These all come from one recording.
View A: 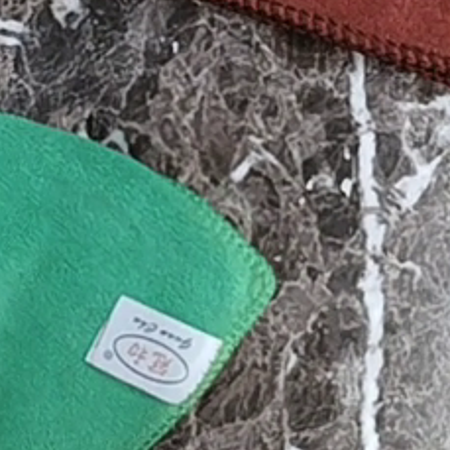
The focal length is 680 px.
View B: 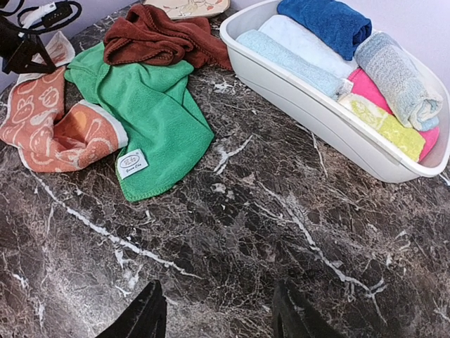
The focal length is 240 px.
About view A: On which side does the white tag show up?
Left

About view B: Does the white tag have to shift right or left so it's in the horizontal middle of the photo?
Right

